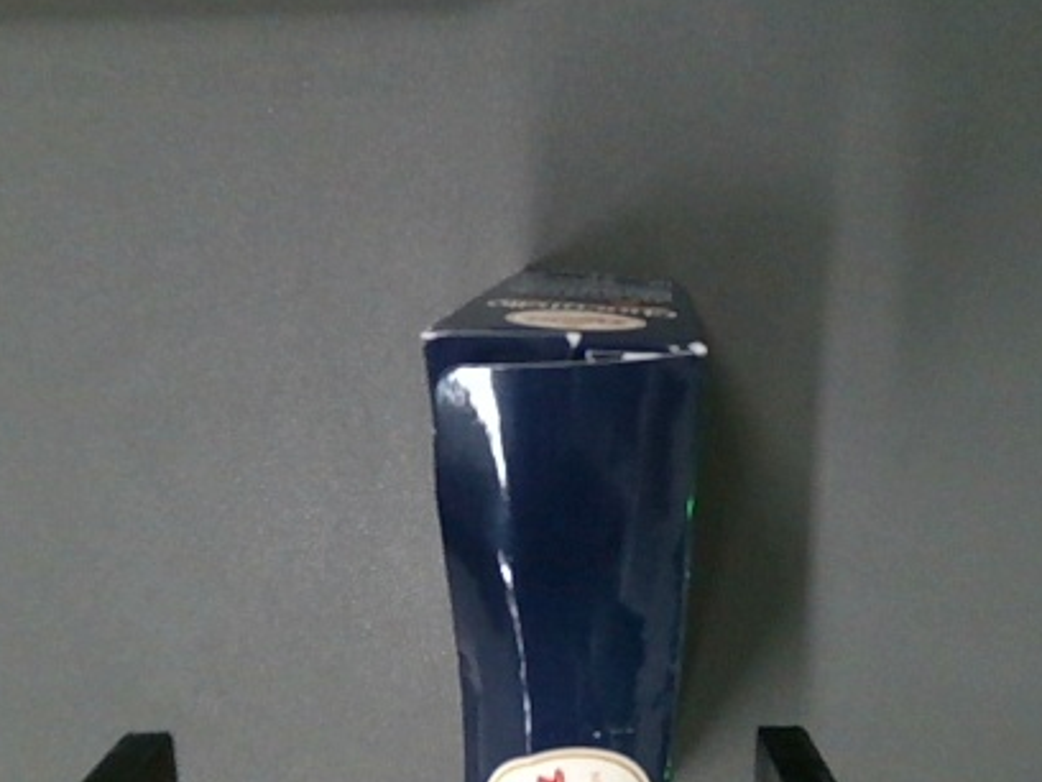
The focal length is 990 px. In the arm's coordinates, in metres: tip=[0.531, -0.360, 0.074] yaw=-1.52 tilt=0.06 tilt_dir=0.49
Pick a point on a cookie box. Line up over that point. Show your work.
Cookie box: at (568, 632)
Where the gripper would land: (457, 729)
Offset right in the picture ≈ 0.017 m
Offset up in the picture ≈ 0.027 m
Picture right, in the arm's axes = (cos(yaw), sin(yaw)) = (cos(-1.52), sin(-1.52)) = (0.051, -0.999)
Picture up, in the arm's axes = (-sin(yaw), cos(yaw)) = (0.999, 0.051)
Move = offset right · picture right + offset up · picture up = 0.017 · (0.051, -0.999) + 0.027 · (0.999, 0.051) = (0.028, -0.016) m
Goal = tip + move = (0.531, -0.360) + (0.028, -0.016) = (0.559, -0.376) m
Length of the move = √(0.028² + (-0.016)²) = 0.032 m
Lined up already (within 0.02 m)? 0.032 ≥ 0.02, so no
